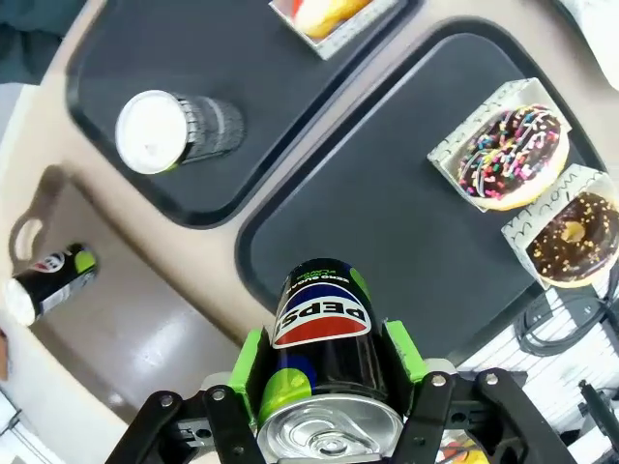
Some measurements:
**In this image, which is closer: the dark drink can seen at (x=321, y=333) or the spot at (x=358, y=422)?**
The spot at (x=358, y=422)

